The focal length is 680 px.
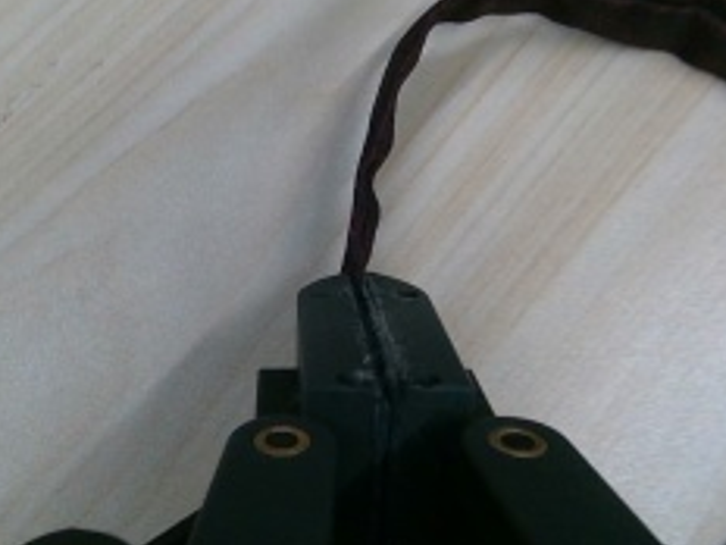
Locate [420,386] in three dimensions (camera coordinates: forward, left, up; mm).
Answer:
(79, -6, -13)

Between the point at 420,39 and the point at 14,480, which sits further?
the point at 420,39

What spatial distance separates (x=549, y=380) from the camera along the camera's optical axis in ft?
0.399

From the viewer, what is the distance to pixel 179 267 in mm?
121

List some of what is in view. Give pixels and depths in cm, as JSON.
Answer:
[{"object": "dark strap", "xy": [383, 148], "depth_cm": 12.8}]

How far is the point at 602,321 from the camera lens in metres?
0.125

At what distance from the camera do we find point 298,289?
0.393ft

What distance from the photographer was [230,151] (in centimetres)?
12.6

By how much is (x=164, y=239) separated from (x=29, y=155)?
0.031m

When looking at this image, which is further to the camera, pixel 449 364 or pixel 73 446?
pixel 73 446

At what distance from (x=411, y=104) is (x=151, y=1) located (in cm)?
5.5

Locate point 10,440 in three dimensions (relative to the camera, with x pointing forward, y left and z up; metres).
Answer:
(0.112, 0.061, -0.029)

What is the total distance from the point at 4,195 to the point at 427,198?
79mm

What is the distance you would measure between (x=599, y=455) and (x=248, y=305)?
0.066 meters

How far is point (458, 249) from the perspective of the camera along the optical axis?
12.5 cm

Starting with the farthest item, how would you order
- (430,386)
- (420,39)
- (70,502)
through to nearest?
(420,39)
(70,502)
(430,386)

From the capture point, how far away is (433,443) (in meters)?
0.080

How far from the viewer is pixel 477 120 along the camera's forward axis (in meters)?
0.131
